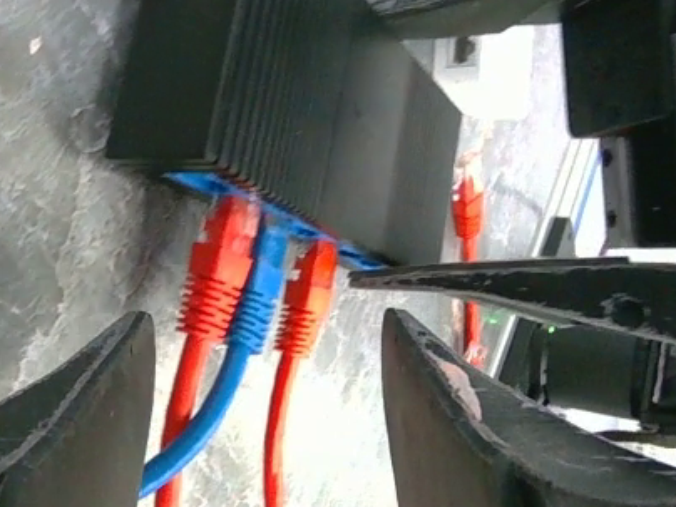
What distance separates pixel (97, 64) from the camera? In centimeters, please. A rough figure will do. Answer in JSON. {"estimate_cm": 16}
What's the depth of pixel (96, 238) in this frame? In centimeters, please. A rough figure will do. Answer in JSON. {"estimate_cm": 16}
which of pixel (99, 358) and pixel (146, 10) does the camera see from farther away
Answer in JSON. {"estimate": "pixel (146, 10)"}
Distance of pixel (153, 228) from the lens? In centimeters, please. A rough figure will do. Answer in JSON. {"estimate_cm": 18}
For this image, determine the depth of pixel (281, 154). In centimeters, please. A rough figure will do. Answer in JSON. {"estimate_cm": 17}
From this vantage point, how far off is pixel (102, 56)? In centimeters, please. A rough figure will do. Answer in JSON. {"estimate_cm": 16}
